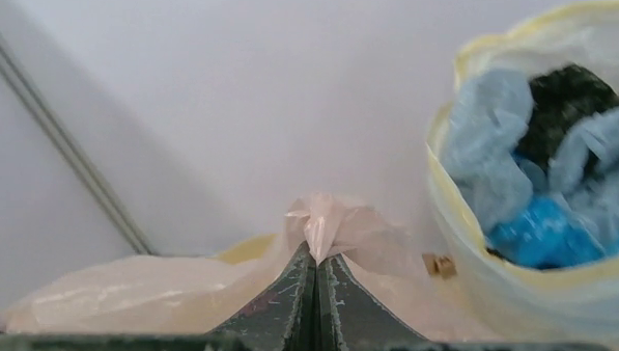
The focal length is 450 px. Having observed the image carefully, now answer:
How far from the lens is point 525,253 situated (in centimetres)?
38.5

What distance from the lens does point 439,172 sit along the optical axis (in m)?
0.384

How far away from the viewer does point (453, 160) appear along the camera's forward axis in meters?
0.388

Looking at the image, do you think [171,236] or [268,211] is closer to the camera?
[268,211]

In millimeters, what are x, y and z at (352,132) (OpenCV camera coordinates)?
(73, -73, 765)

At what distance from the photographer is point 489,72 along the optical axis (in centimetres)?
37.6

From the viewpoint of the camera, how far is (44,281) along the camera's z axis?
3.012ft

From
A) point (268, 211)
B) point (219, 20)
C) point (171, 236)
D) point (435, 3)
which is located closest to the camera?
point (435, 3)

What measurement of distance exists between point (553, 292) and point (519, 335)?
0.224m

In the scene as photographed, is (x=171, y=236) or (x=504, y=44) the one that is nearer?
(x=504, y=44)

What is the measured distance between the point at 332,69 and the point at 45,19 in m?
0.522

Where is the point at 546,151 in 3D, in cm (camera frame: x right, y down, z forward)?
(22.8, -2.3, 42.0)

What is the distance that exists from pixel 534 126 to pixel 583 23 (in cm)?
11.2

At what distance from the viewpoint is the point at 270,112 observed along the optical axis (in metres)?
0.791

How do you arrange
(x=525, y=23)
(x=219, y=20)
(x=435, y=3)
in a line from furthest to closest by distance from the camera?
(x=219, y=20), (x=435, y=3), (x=525, y=23)

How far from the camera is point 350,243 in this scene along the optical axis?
145 millimetres

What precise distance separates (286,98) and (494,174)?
1.463ft

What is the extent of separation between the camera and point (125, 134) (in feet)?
3.042

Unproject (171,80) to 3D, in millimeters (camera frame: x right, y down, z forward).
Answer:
(-244, -168, 811)

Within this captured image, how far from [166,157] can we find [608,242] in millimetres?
801

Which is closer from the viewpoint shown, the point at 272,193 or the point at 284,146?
the point at 284,146

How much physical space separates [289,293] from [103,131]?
3.112 feet

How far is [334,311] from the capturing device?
0.286 ft
